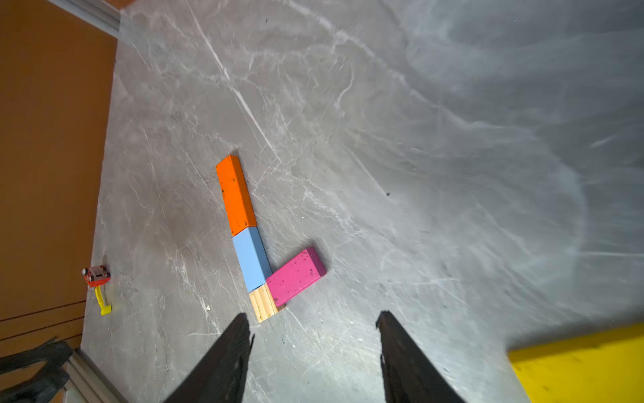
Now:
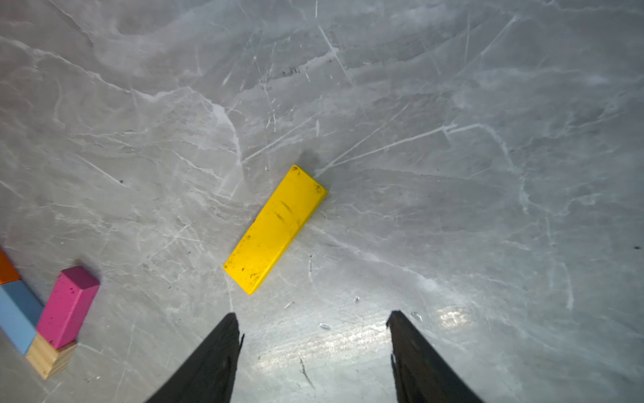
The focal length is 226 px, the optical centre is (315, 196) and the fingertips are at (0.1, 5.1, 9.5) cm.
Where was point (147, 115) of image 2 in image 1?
[450, 141]
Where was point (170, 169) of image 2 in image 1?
[457, 210]
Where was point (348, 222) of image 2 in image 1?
out of view
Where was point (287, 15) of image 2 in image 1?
out of view
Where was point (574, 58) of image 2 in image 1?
out of view
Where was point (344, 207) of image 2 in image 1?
out of view
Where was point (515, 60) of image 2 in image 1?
out of view
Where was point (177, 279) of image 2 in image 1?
[416, 322]
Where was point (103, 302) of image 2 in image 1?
[323, 290]
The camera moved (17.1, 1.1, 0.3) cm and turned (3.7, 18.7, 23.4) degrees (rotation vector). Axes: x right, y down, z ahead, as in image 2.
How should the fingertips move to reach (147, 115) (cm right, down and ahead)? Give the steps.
Same point in image 1: (450, 141)
Lens distortion: small
With the camera's turn undone = (450, 141) rotated by (-3.7, -18.7, -23.4) degrees = (339, 132)
Shift in x = 339 - 147 = 192 px
Pixels from centre = 339 - 315 = 24 px
Depth = (focal length · move right - pixels from centre · move ahead) / shift = (226 · 17.1 - 24 · 0.3) / 192 = (3864.6 - 7.2) / 192 = 3857.4 / 192 = 20.1 cm
Right of the camera ≈ -14.9 cm
Down from the camera ≈ -6.7 cm
Offset = (right, down, depth) - fingertips = (-14.9, -6.7, 20.1) - (0.1, 5.1, 9.5) = (-15.0, -11.8, 10.6) cm
Would closing now pinch that exact spot? no
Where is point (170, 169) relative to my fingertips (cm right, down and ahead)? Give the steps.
Same point in image 1: (457, 210)
Lens distortion: small
With the camera's turn undone = (457, 210) rotated by (-3.7, -18.7, -23.4) degrees = (368, 185)
Shift in x = 368 - 170 = 198 px
Pixels from centre = 368 - 315 = 53 px
Depth = (focal length · move right - pixels from centre · move ahead) / shift = (226 · 17.1 - 53 · 0.3) / 198 = (3864.6 - 15.9) / 198 = 3848.7 / 198 = 19.4 cm
Right of the camera = (x - centre x) · depth / focal length = (170 - 315) · 19.4 / 226 = -12.4 cm
Down from the camera = (y - centre y) · depth / focal length = (169 - 196) · 19.4 / 226 = -2.3 cm
Offset = (right, down, depth) - fingertips = (-12.4, -2.3, 19.4) - (0.1, 5.1, 9.5) = (-12.5, -7.4, 9.9) cm
Would closing now pinch that exact spot? no
